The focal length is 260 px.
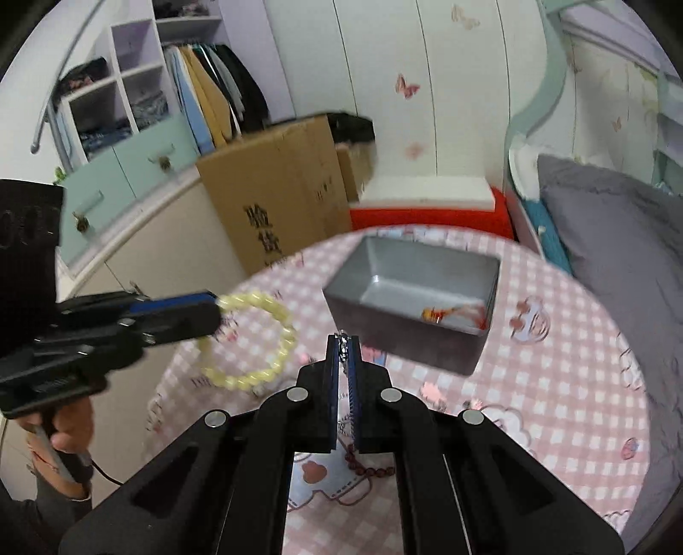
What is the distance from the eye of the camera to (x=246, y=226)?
97.2cm

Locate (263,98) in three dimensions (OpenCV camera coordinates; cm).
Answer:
(-39.9, -93.5, 110.3)

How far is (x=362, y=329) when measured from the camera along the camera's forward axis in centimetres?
23.5

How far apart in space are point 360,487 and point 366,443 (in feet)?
0.467

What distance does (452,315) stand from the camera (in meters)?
0.250

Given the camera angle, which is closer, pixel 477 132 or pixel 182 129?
pixel 182 129

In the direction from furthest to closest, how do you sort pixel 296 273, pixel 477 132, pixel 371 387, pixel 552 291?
pixel 477 132 → pixel 296 273 → pixel 552 291 → pixel 371 387

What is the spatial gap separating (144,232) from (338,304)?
2.714 feet

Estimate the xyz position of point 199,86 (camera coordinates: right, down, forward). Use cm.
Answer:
(-59.7, -81.8, 77.9)

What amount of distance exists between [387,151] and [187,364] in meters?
1.341

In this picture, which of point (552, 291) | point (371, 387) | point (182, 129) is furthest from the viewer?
point (182, 129)

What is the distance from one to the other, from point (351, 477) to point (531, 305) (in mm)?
248

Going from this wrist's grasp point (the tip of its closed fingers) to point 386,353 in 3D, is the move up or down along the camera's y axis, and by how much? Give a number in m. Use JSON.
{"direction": "down", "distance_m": 0.035}

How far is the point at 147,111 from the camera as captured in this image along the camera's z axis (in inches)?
27.35

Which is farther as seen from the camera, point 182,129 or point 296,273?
point 182,129

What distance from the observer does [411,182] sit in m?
1.247

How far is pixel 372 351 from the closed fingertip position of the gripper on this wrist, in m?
0.127

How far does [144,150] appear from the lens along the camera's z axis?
70.0 cm

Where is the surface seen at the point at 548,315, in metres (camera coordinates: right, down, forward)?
(0.227, 0.040, 0.220)

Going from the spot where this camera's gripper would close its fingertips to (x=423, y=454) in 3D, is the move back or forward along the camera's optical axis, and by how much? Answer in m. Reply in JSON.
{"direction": "back", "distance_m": 0.077}

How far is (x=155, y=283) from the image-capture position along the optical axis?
2.494ft

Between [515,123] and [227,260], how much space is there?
59.54 inches

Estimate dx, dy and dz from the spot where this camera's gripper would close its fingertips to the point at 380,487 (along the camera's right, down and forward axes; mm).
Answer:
(29, 120, 22)

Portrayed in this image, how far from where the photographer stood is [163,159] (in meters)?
0.782

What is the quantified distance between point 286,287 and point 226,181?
69.7 centimetres

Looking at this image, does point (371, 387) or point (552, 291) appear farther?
point (552, 291)

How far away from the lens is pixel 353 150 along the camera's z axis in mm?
1081
